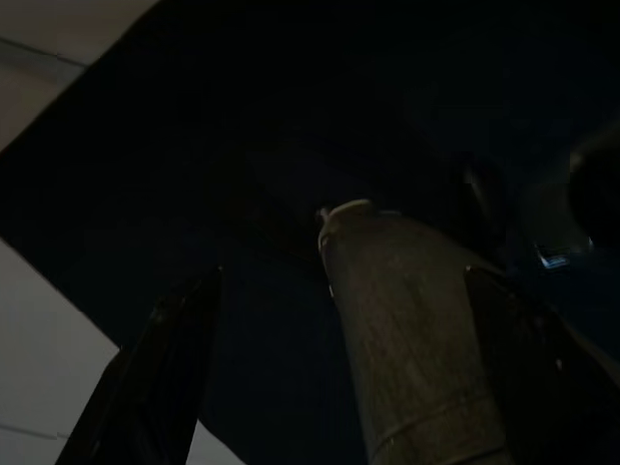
Of the spot at <545, 246> and the spot at <547, 310>, the camera is closer to the spot at <547, 310>.
The distance from the camera to the spot at <231, 456> is 67 cm.
The range from the camera to the spot at <171, 300> is 9 cm.
The camera sees the spot at <105, 400> at a depth of 7 cm.
